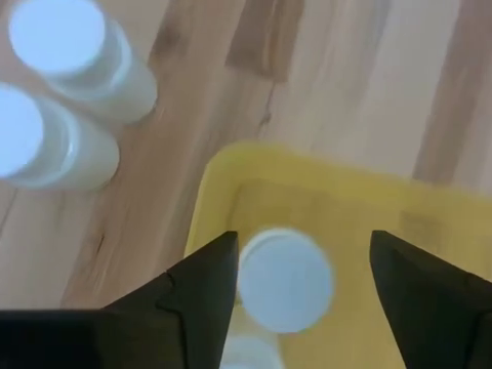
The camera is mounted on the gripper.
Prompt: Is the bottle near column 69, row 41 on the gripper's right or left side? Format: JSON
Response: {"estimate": "left"}

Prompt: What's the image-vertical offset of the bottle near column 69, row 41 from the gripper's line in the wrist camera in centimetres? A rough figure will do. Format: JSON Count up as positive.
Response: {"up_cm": 6}

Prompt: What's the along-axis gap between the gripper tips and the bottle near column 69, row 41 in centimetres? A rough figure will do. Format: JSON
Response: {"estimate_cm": 4}

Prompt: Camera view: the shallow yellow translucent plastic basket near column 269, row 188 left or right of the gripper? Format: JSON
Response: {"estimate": "left"}

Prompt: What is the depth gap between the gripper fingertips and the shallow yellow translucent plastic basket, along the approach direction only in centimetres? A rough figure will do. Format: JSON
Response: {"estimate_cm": 9}

